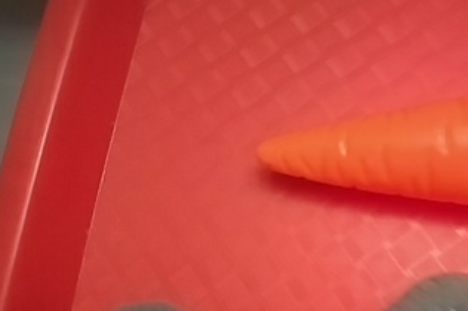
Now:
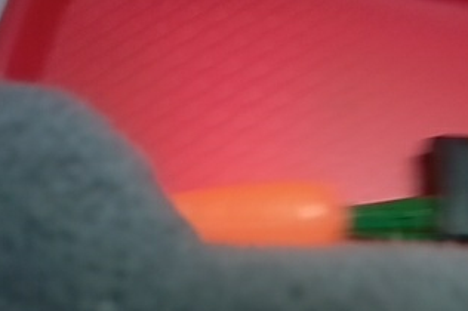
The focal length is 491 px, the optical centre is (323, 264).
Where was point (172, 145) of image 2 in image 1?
[396, 40]
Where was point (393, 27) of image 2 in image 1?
out of view
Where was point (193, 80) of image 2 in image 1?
out of view
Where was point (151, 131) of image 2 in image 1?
[361, 17]
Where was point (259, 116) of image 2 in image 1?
out of view
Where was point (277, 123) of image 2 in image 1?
out of view
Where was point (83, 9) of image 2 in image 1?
out of view
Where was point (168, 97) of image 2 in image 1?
out of view
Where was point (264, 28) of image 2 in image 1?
out of view
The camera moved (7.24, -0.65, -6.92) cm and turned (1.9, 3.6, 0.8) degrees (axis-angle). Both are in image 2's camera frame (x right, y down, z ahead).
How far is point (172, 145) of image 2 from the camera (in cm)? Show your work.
Match in image 1: (396, 40)
Lens distortion: small
With the camera's turn undone = (396, 40) rotated by (-1.9, -3.6, -0.8) degrees = (361, 60)
Parallax in x = 361 - 172 = 189 px
Pixels from centre = 361 - 323 = 38 px
Depth = (focal length × move right - pixels from centre × move ahead) / parallax = (491 × 7.24 - 38 × (-6.92)) / 189 = (3554.84 - (-262.96)) / 189 = 3817.8 / 189 = 20.2 cm
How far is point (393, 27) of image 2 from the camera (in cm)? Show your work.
Match in image 1: out of view, so can't triangulate
Estimated depth ≈ 21.1 cm
